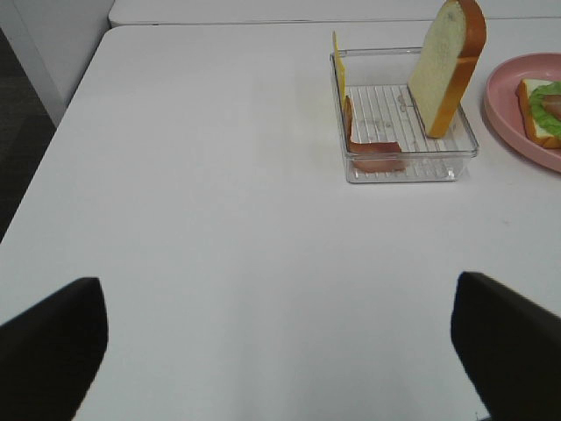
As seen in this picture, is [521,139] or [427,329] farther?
[521,139]

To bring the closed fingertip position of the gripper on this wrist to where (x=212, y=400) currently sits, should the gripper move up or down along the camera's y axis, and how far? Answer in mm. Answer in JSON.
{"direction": "down", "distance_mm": 125}

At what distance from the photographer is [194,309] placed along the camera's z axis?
37.5cm

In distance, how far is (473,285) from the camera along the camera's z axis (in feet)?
0.36

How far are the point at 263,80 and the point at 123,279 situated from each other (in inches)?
12.82

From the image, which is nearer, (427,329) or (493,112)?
(427,329)

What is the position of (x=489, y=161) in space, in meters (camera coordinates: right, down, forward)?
(0.235, -0.033, 0.487)

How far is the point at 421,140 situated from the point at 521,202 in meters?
0.12

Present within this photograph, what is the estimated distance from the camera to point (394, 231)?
1.400 feet

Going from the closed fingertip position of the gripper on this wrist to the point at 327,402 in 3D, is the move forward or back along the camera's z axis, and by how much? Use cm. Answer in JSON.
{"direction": "forward", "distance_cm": 20.5}

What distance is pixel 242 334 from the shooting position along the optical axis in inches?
14.18

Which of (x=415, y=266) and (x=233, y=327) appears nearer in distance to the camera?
(x=233, y=327)

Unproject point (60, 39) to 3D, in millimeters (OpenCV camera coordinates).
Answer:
(-274, -191, 549)

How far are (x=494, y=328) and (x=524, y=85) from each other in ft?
1.73

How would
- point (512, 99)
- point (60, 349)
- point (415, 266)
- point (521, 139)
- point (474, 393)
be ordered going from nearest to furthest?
point (60, 349)
point (474, 393)
point (415, 266)
point (521, 139)
point (512, 99)

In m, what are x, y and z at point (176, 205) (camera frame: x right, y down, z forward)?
(-0.106, 0.015, 0.451)

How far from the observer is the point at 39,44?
0.50 m

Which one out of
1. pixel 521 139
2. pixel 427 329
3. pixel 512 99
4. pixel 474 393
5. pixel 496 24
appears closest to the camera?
pixel 474 393

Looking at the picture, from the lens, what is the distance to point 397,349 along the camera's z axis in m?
0.35

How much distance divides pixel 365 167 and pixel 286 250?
0.419ft

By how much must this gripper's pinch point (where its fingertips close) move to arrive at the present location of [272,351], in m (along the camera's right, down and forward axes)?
(-0.005, 0.097, 0.230)

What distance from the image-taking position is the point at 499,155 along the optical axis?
0.49 metres

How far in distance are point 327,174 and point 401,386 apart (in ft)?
0.74

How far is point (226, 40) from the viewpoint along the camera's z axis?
65.4 cm

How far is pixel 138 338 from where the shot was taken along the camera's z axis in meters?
0.36

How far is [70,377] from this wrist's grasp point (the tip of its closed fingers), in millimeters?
53

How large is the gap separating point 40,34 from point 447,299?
1.702 feet
